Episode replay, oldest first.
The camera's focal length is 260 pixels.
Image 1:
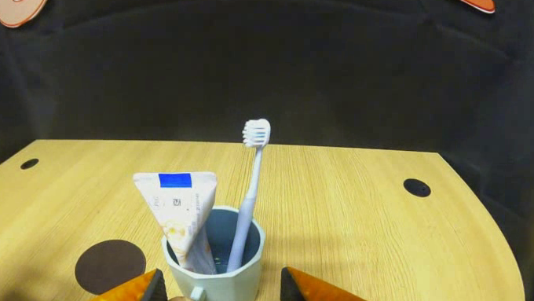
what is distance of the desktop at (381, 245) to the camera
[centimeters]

28.4

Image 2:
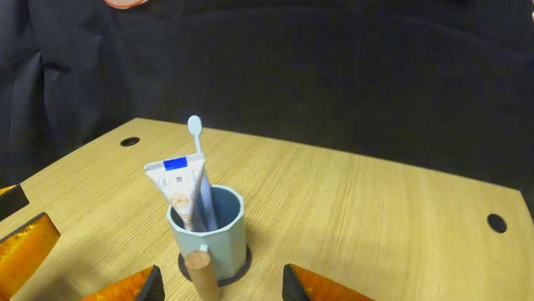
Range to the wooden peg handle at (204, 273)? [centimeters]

18.2

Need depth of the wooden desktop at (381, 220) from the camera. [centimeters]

34.5

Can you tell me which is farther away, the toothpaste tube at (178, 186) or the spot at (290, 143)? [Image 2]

spot at (290, 143)

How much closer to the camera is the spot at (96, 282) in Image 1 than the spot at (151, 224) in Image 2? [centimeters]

14.4

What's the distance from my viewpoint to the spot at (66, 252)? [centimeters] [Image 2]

26.9

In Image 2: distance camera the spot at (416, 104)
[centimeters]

37.0

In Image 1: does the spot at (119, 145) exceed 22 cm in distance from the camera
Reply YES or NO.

YES

